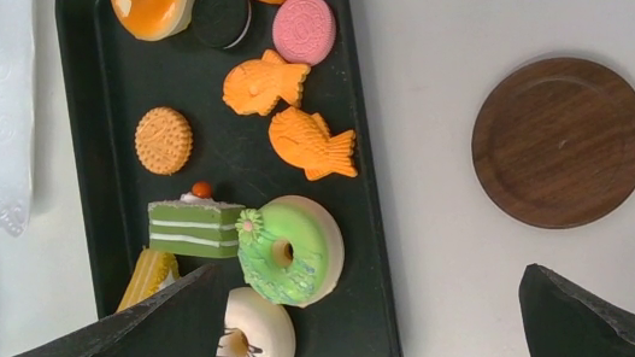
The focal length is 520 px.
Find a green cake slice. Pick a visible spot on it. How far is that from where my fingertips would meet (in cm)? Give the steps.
Where the fingertips would meet: at (373, 274), depth ≈ 14.9 cm
Green cake slice: at (197, 227), depth ≈ 34.3 cm
Ahead = object depth - fingertip depth = 34.3 - 14.9 = 19.4 cm
Right of the fingertips ≈ -11.9 cm
Down from the fingertips ≈ -0.9 cm
Total distance = sqrt(ahead^2 + right^2 + down^2) = sqrt(19.4^2 + (-11.9)^2 + (-0.9)^2) = 22.8 cm
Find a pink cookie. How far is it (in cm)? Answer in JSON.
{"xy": [303, 28], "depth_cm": 32.8}
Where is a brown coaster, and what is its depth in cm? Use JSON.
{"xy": [560, 142], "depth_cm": 27.1}
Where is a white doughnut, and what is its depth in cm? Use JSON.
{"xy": [256, 339], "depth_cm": 32.5}
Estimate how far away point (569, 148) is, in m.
0.270
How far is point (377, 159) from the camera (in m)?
0.320
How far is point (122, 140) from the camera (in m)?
0.404
